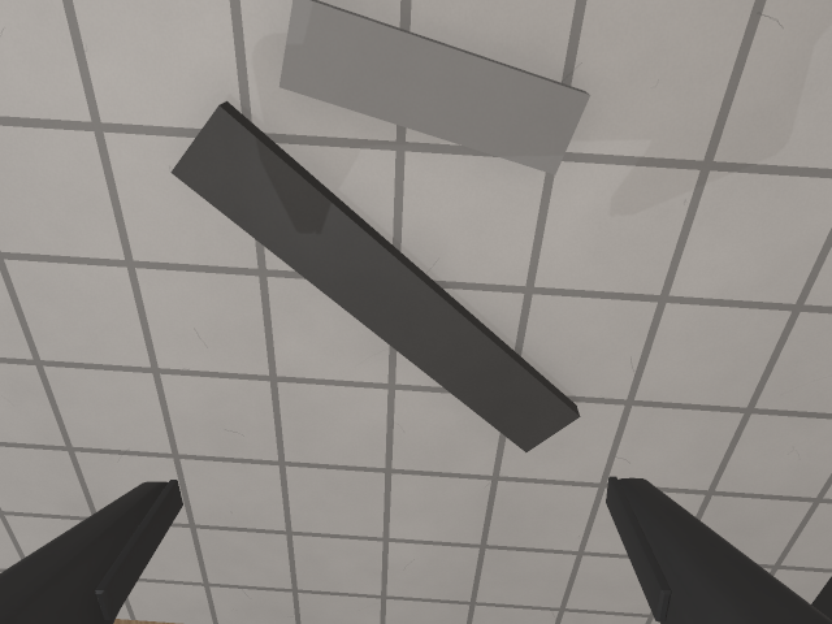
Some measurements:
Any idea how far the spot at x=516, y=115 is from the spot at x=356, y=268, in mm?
69
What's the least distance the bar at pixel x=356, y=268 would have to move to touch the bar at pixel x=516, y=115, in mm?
16
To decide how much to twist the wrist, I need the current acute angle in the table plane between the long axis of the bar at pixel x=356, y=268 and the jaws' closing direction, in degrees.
45
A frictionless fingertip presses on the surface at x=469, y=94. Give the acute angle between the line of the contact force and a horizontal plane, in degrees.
90
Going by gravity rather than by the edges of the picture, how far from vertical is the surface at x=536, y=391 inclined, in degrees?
89
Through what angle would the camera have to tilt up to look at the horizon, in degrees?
59
